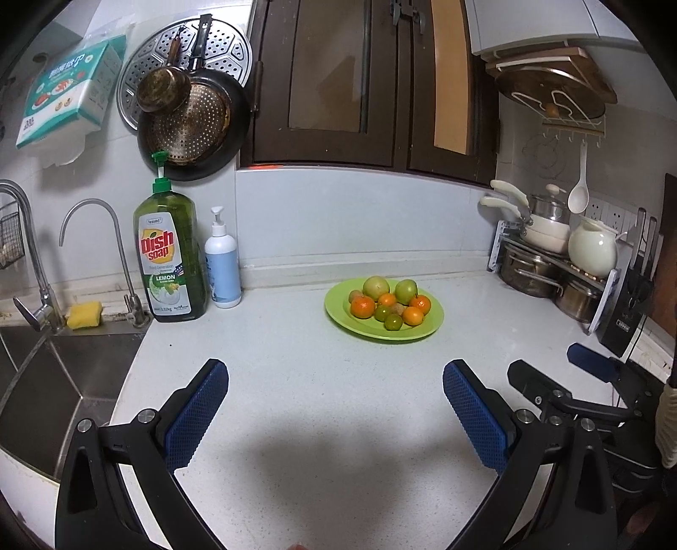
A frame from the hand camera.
Could you estimate how far the surface at [499, 184] is from the camera?
55.5 cm.
What distance is the green plate at [427, 328] from the camera at?
40.8 cm.
Find the distance between the white pump bottle at [222, 262] and the pot rack at [550, 270].
79.0 cm.
